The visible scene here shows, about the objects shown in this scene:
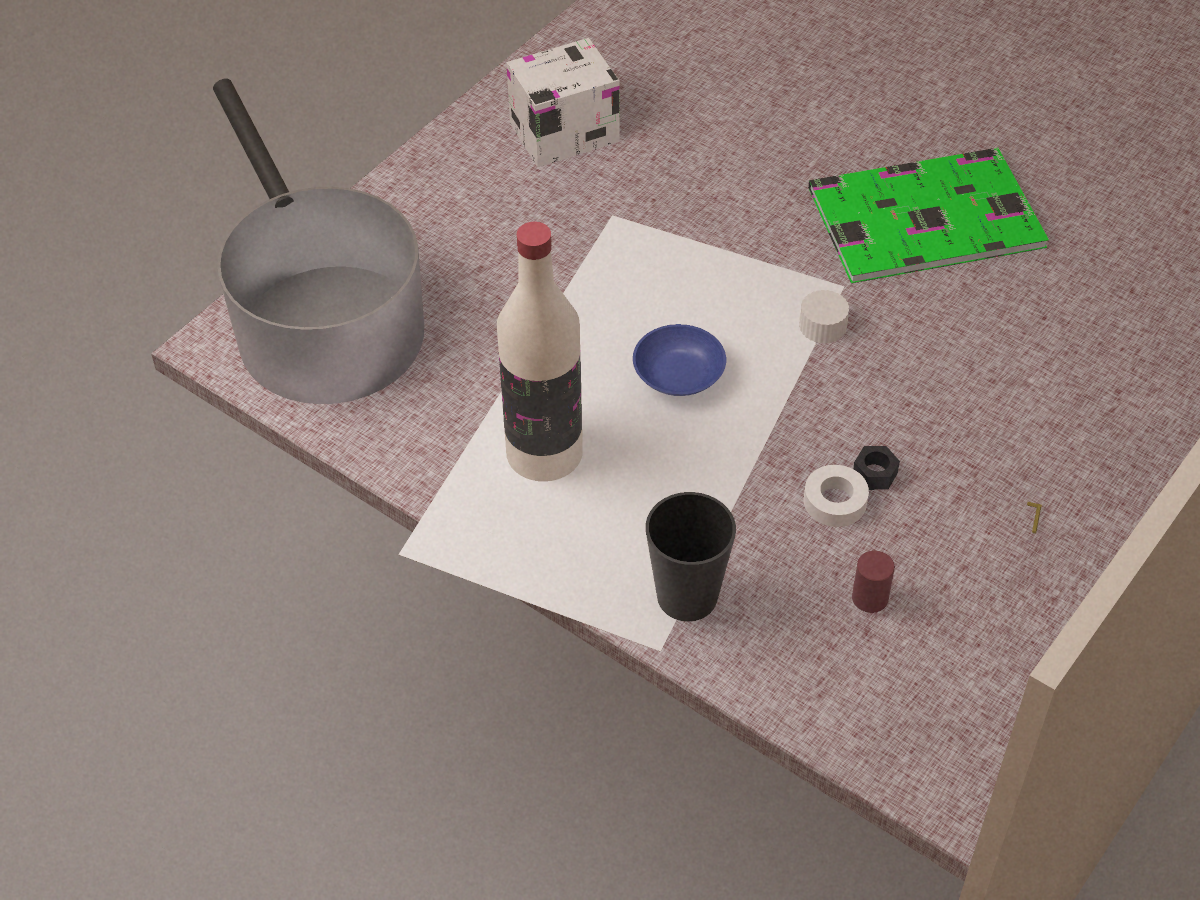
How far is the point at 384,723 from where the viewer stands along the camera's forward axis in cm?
259.6

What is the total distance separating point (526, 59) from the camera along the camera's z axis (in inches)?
83.19

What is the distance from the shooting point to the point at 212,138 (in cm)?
334.8

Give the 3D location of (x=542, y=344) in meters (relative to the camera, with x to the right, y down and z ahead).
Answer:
(-0.052, -0.095, 1.704)

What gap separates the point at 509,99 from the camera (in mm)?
2150

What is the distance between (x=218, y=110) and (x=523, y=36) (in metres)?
0.579

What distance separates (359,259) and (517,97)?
269mm

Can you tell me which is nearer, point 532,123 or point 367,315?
point 367,315

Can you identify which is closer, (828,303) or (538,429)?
(538,429)

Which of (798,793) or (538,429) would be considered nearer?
(538,429)

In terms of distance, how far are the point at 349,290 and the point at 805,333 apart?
485 mm

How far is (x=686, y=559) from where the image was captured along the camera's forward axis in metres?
1.767

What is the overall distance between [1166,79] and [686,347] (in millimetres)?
717

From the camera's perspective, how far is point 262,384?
76.03 inches

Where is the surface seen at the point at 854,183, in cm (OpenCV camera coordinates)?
(28.2, -29.5, 209.8)

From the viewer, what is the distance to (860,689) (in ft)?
5.583

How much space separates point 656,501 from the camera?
6.025 feet

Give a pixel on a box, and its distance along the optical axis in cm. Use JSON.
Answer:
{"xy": [563, 101], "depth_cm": 207.8}
